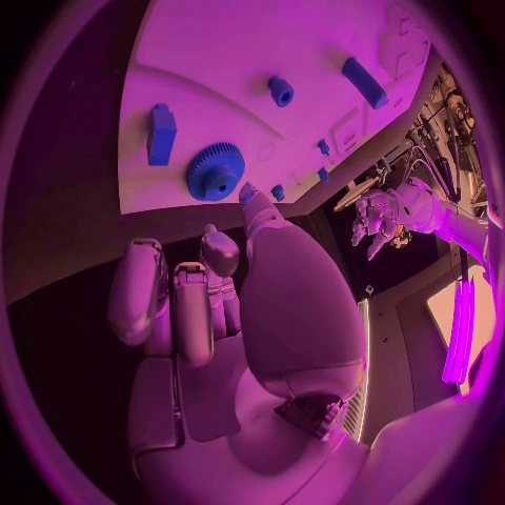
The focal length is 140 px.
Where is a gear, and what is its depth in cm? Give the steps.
Position in the image: (215, 172)
Edges: (197, 199), (231, 144)
Size in the image = √((231 - 197)² + (199 - 144)²) = 65 px
True size ≈ 5.6 cm
Distance from the camera = focal length × true size / size in the image = 140 × 5.6 / 65 = 12.1 cm
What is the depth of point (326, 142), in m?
0.182
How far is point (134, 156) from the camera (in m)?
0.074
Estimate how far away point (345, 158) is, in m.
0.273
